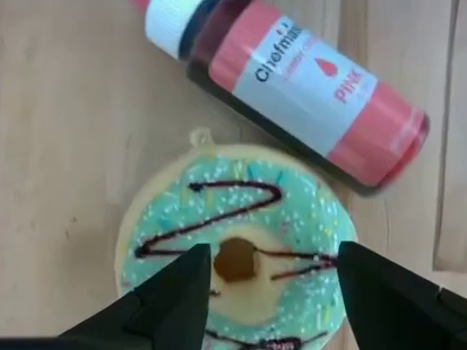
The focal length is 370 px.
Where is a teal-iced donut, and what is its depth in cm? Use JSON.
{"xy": [231, 192], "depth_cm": 11.4}
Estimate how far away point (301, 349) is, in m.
0.117
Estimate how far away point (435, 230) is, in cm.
14.4
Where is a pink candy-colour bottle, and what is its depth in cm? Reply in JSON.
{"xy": [288, 82], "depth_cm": 10.9}
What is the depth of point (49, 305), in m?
0.144
